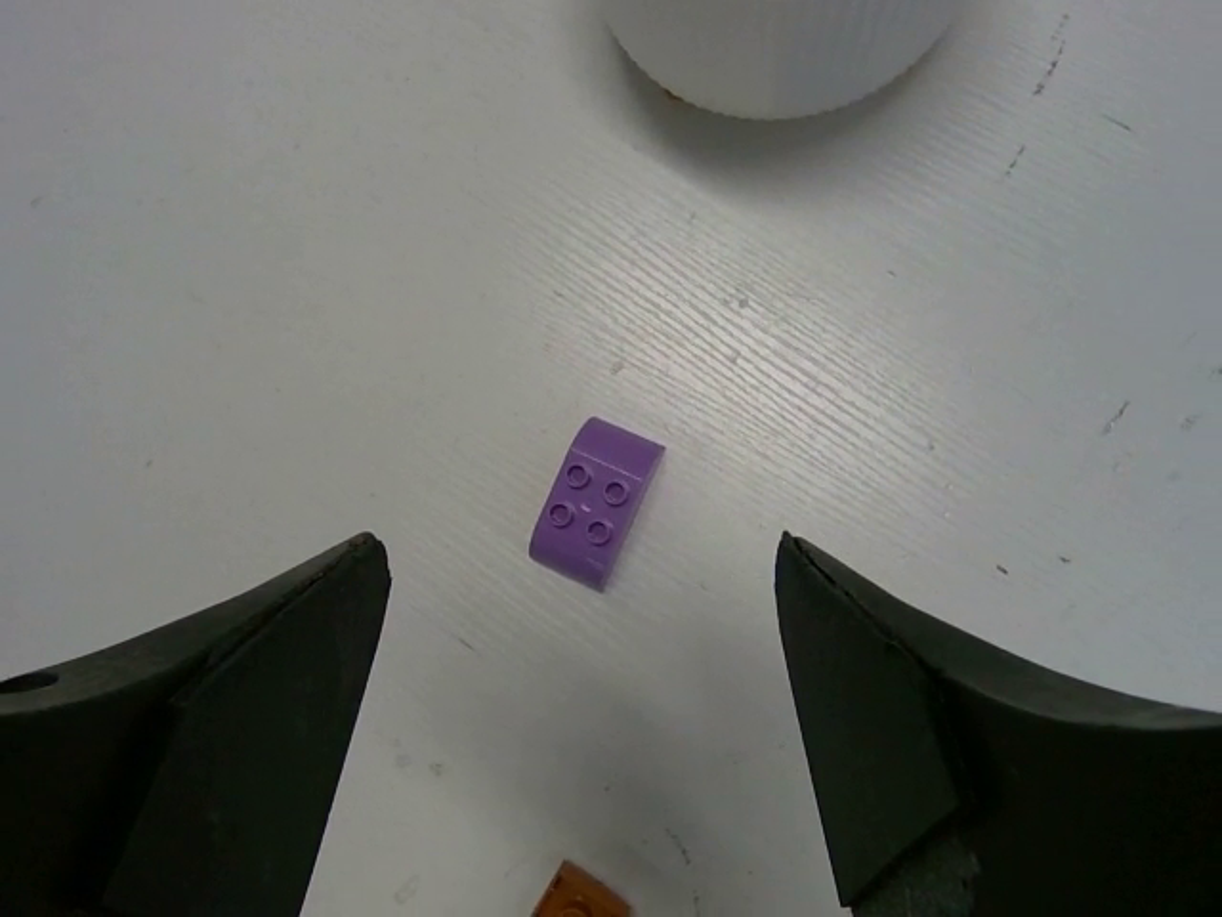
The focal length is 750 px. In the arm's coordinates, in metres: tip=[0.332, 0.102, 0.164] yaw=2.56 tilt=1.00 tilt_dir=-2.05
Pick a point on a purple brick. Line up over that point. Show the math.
Purple brick: at (608, 467)
Where the gripper would land: (656, 550)
Gap right in the image ≈ -0.016 m
Gap up in the image ≈ 0.031 m
Image right, in the arm's axes = (cos(yaw), sin(yaw)) = (cos(2.56), sin(2.56)) = (-0.836, 0.549)
Image up, in the arm's axes = (-sin(yaw), cos(yaw)) = (-0.549, -0.836)
Move = gap right × image right + gap up × image up = -0.016 × (-0.836, 0.549) + 0.031 × (-0.549, -0.836) = (-0.004, -0.035) m
Target = tip + move = (0.332, 0.102) + (-0.004, -0.035) = (0.328, 0.067) m
Distance to move = √((-0.004)² + (-0.035)²) = 0.035 m
Lined up already (within 0.02 m)? 0.035 ≥ 0.02, so no
